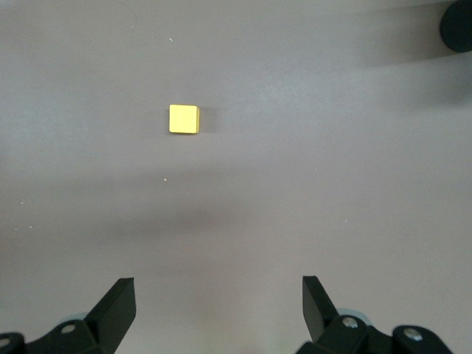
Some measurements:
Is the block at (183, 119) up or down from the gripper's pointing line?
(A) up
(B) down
(A) up
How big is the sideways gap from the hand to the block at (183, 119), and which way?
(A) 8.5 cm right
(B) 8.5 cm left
(B) 8.5 cm left
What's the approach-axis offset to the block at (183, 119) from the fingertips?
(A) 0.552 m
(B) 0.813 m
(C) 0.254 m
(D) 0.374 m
(D) 0.374 m
